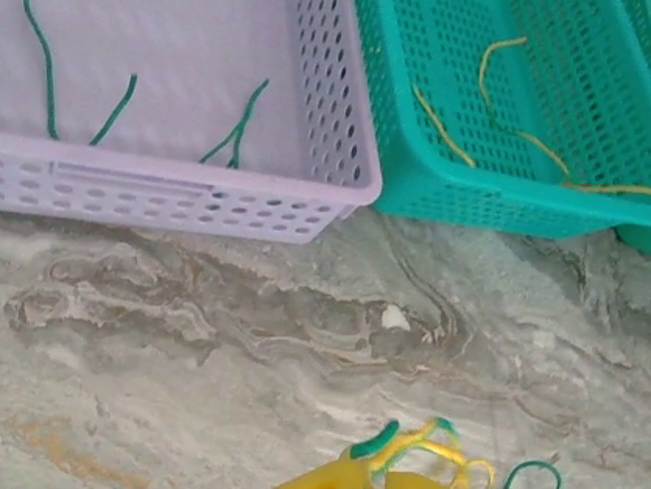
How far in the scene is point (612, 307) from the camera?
0.506m

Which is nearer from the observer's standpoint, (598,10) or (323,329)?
(323,329)

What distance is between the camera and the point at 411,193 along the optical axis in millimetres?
391

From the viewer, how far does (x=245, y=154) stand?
0.408 meters

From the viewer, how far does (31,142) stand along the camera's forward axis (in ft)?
0.868

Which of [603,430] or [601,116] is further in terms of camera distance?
[601,116]

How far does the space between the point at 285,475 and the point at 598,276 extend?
0.335 meters

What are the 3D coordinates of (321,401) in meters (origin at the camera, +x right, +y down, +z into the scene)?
(-0.002, 0.092, 0.356)

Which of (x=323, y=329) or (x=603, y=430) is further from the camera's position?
(x=603, y=430)

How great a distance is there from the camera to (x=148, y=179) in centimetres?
28.8

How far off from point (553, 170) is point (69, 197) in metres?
0.399

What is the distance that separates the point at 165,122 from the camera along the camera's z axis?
1.289 ft

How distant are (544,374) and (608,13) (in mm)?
317

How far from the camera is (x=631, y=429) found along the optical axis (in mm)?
453

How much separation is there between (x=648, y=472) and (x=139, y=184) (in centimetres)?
41.5

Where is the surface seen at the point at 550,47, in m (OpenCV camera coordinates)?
(0.210, -0.183, 0.564)

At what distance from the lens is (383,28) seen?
1.190 ft

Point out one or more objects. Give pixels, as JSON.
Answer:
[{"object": "green-and-yellow knot", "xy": [421, 446]}]
